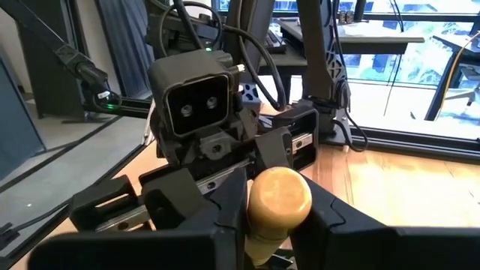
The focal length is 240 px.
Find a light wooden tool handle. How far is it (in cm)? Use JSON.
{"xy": [280, 194], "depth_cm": 7.3}
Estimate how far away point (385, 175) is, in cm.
44.2
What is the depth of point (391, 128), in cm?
55.9
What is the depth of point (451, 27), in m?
2.849
